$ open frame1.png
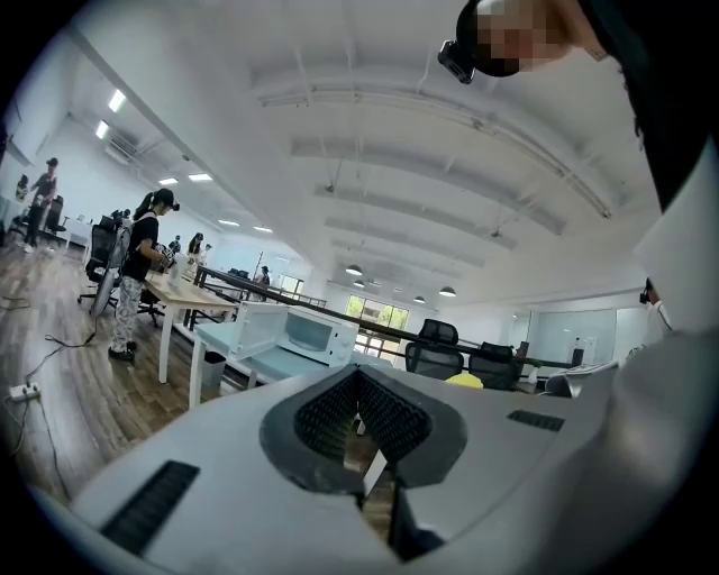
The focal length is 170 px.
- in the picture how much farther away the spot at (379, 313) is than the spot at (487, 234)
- Roughly 321 cm
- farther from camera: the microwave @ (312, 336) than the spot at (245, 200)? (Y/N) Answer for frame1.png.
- N
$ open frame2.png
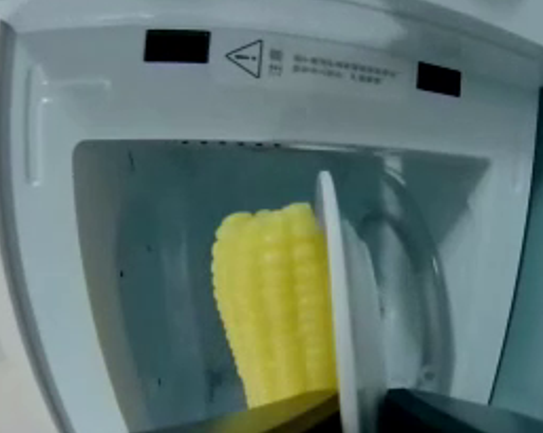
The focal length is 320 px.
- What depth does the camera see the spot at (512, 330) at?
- Roughly 14 cm
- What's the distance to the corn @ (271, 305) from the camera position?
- Roughly 10 cm
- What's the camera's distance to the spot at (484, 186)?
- Roughly 13 cm
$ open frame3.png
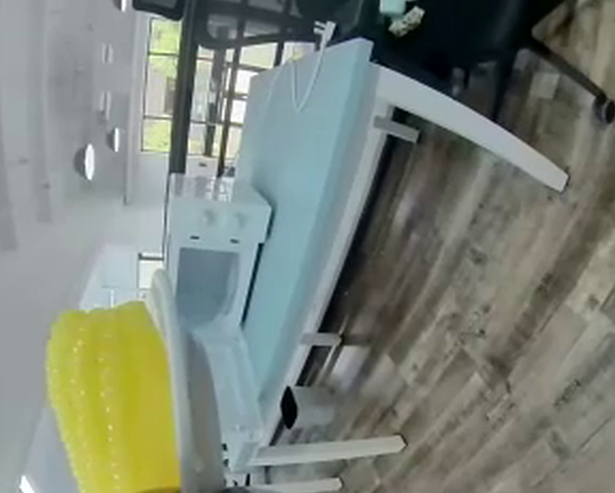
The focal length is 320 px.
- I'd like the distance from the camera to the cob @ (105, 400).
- Roughly 8 cm
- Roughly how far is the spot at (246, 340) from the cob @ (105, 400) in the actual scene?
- Roughly 88 cm
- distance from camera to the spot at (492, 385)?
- Roughly 101 cm
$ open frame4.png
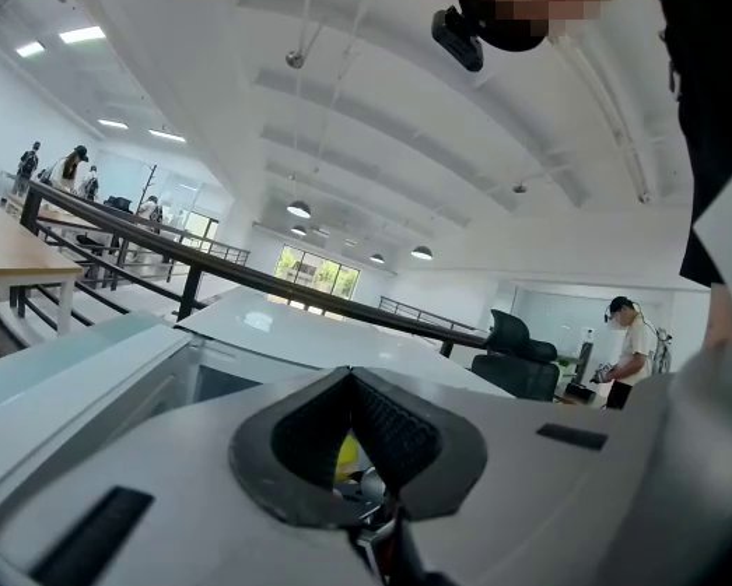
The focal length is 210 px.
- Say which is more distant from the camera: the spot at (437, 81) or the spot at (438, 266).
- The spot at (438, 266)
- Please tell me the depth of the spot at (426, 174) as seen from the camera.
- Roughly 388 cm
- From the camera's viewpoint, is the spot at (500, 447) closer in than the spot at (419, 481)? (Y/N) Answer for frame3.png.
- Y
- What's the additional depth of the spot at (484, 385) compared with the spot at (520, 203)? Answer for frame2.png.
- Roughly 2 cm
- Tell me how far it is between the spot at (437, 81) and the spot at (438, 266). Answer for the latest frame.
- Roughly 474 cm
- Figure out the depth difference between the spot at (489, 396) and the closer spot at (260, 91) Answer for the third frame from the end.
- Roughly 2 cm
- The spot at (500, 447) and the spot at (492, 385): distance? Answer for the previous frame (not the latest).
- Roughly 20 cm
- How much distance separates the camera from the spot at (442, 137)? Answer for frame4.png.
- Roughly 284 cm
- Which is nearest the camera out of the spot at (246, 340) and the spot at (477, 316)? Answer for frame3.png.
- The spot at (246, 340)
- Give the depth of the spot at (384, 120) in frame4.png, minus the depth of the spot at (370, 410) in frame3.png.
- 131 cm
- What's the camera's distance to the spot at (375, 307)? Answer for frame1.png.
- Roughly 665 cm
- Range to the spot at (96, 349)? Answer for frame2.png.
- Roughly 14 cm
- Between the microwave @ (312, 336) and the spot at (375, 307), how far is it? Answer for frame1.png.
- Roughly 569 cm
